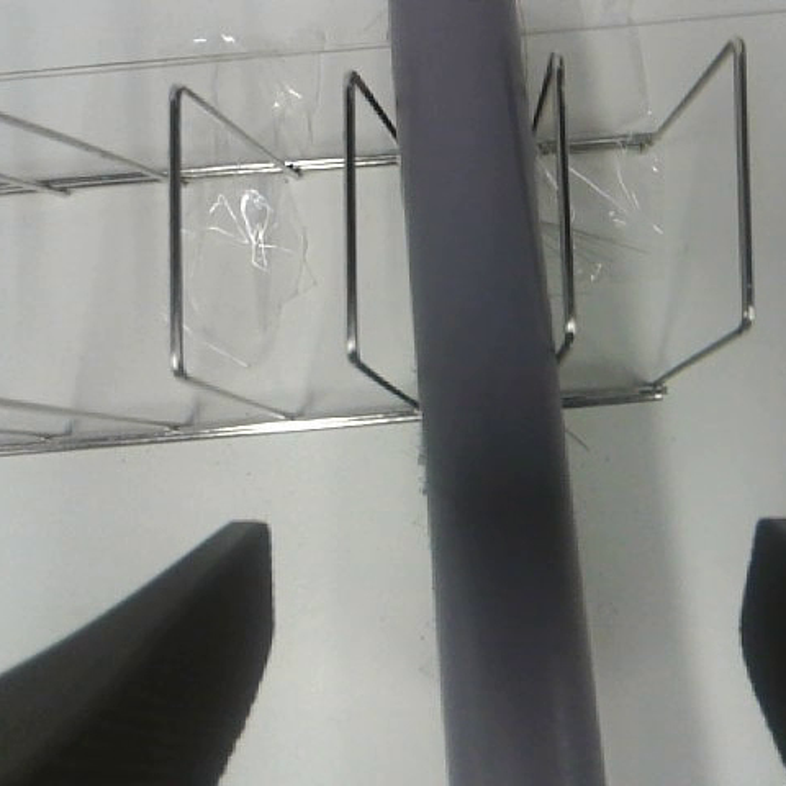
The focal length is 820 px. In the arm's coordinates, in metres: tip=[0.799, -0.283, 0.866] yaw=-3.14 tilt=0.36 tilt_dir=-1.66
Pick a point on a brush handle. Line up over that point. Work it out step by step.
Brush handle: pixel (483, 410)
Going straight down, the gripper lands at: (497, 528)
Error right in the image ≈ -0.003 m
Error up in the image ≈ 0.022 m
Image right, in the arm's axes = (cos(yaw), sin(yaw)) = (cos(-3.14), sin(-3.14)) = (-1.000, -0.002)
Image up, in the arm's axes = (-sin(yaw), cos(yaw)) = (0.002, -1.000)
Move = error right * image right + error up * image up = -0.003 * (-1.000, -0.002) + 0.022 * (0.002, -1.000) = (0.003, -0.022) m
Target = tip + move = (0.799, -0.283) + (0.003, -0.022) = (0.802, -0.305) m
Length of the move = sqrt(0.003^2 + (-0.022)^2) = 0.022 m
Lined up before moving (within 0.02 m)? 0.022 >= 0.02, so no
